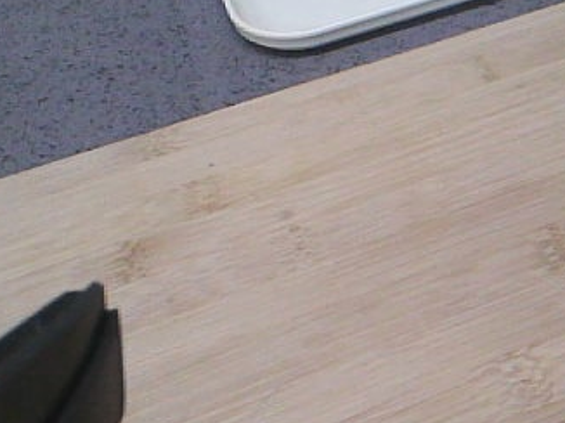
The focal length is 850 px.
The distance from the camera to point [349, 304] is twenty-seven centimetres.
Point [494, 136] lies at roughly thirty-one centimetres from the camera.
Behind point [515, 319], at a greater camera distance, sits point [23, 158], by eleven centimetres.
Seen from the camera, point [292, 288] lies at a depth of twenty-eight centimetres.
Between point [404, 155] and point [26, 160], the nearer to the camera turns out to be point [404, 155].
